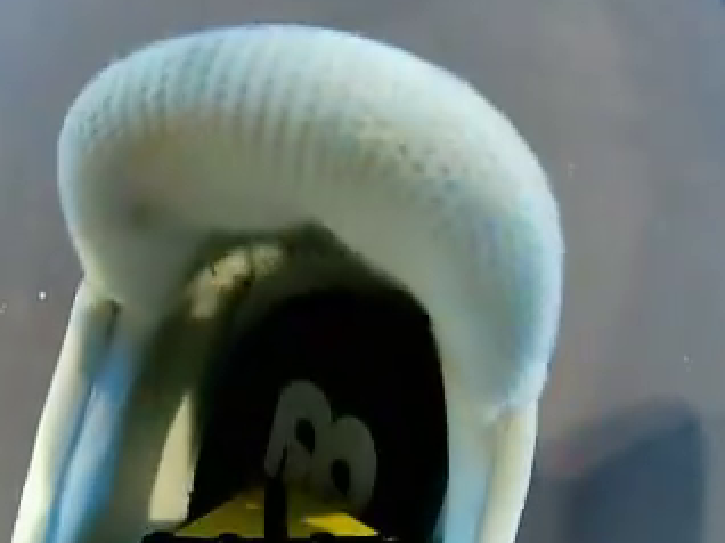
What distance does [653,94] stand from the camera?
17.3 centimetres

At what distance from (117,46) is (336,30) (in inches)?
3.42

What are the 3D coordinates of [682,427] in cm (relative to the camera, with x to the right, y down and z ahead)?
(12.5, 5.5, 14.8)

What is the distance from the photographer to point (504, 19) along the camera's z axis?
6.82 inches

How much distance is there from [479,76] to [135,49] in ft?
0.43

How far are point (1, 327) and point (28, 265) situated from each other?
25mm

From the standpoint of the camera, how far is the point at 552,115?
6.51 inches

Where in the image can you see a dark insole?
(320,425)

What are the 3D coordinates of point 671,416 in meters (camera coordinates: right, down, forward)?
(0.118, 0.050, 0.148)

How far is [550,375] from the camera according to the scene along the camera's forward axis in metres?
0.15

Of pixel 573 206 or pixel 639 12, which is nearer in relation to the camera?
pixel 573 206

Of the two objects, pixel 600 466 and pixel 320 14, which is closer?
pixel 600 466

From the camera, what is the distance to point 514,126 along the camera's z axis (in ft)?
0.54

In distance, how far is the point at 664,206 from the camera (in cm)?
16.3

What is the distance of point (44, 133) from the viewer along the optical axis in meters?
0.15

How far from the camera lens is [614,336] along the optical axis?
0.497ft

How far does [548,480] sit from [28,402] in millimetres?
179

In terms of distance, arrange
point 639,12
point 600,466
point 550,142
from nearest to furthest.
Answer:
1. point 600,466
2. point 550,142
3. point 639,12
